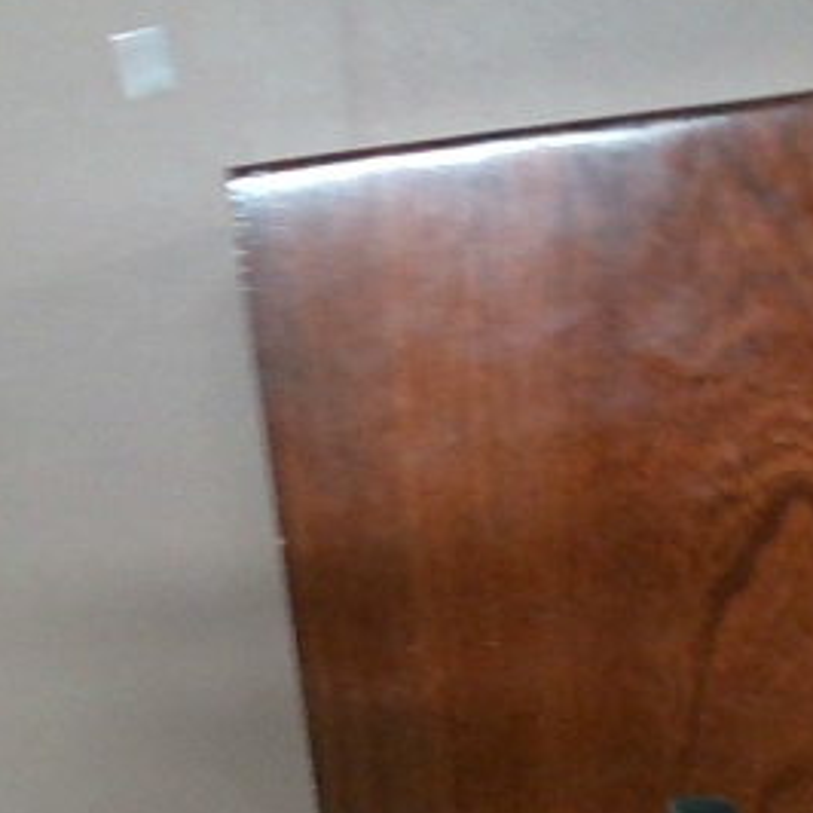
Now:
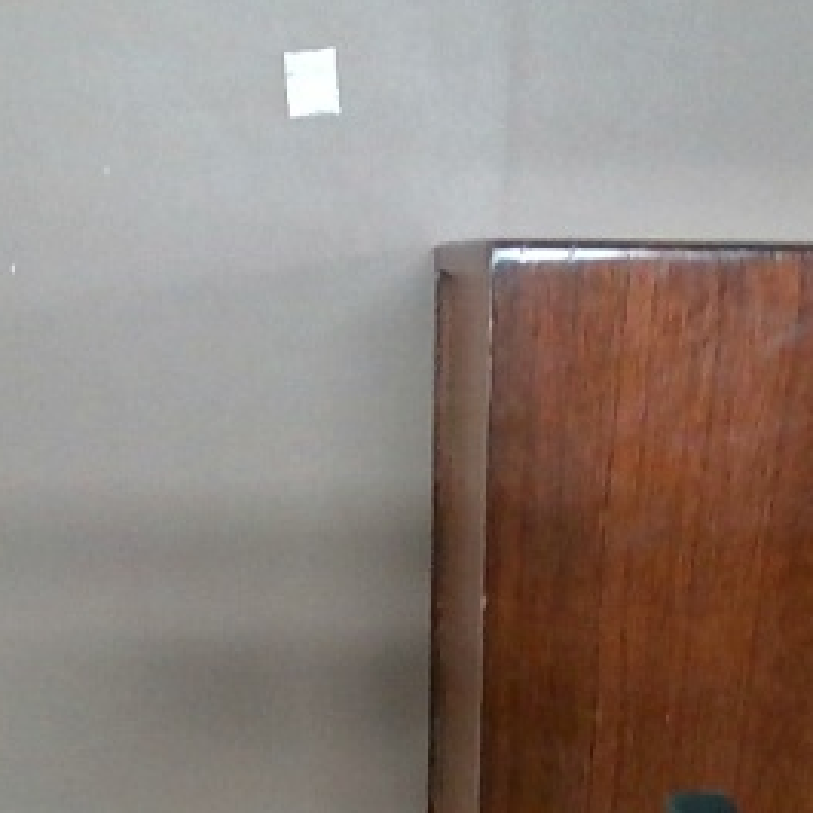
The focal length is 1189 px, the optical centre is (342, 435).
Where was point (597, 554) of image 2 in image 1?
[389, 478]
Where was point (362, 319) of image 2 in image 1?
[228, 292]
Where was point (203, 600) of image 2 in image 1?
[111, 597]
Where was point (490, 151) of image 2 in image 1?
[332, 104]
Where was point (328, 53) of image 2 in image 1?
[154, 30]
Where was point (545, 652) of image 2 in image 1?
[352, 586]
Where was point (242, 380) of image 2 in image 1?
[118, 370]
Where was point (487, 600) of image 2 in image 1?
[284, 540]
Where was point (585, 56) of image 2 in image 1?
out of view
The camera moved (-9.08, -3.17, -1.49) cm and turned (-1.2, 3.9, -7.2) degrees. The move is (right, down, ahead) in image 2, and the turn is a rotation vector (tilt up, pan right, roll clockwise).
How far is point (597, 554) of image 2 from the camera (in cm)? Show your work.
Match in image 1: (389, 478)
Lens distortion: small
Without the rotation = (389, 478) rotated by (1.2, -3.9, 7.2) degrees = (304, 454)
Disparity in x = 304 - 597 = -293 px
Pixels from centre = 304 - 342 = -38 px
Depth = (focal length * move right - pixels from centre * move ahead) / disparity = (1189 * (-9.08) - (-38) * (-1.49)) / (-293) = (-10796.12 - 56.62) / (-293) = -10852.74 / (-293) = 37.0 cm
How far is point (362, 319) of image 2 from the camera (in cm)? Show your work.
Match in image 1: (228, 292)
Lens distortion: small
Without the rotation = (228, 292) rotated by (1.2, -3.9, 7.2) degrees = (166, 247)
Disparity in x = 166 - 362 = -196 px
Pixels from centre = 166 - 342 = -176 px
Depth = (focal length * move right - pixels from centre * move ahead) / disparity = (1189 * (-9.08) - (-176) * (-1.49)) / (-196) = (-10796.12 - 262.24) / (-196) = -11058.36 / (-196) = 56.4 cm
